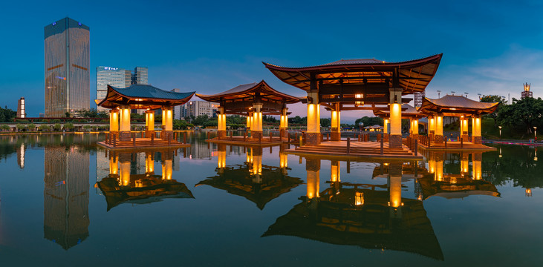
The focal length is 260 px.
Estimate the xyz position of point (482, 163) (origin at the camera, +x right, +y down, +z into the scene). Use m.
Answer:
(10.78, 1.54, 13.05)

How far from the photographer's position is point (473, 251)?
12.0 feet

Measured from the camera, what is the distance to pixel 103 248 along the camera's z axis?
3721 millimetres

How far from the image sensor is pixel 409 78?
55.7 ft

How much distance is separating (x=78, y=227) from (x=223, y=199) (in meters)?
2.79

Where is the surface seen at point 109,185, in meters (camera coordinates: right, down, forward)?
(-4.81, 1.55, 7.58)

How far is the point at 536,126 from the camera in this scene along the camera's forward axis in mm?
35844

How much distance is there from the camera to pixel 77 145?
72.4 feet

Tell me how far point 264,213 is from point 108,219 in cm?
295

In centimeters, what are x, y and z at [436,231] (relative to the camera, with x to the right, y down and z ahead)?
(280, 167, 434)

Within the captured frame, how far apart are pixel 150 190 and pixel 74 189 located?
2.10m

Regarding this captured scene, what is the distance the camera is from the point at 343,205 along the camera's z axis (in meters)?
5.74

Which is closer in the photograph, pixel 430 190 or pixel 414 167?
pixel 430 190

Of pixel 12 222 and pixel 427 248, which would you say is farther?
pixel 12 222

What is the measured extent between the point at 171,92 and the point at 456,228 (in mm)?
25448

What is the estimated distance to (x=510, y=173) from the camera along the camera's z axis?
9984 millimetres

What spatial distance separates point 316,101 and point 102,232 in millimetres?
14768

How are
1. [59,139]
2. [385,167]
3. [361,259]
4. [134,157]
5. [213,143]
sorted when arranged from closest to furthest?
[361,259], [385,167], [134,157], [213,143], [59,139]

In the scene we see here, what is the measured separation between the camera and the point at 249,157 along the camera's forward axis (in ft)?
48.6

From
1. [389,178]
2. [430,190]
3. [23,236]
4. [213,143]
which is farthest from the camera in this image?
[213,143]

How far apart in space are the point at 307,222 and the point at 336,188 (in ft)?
9.37

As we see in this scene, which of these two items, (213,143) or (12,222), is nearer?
(12,222)

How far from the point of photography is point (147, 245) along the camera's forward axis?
3.81 metres
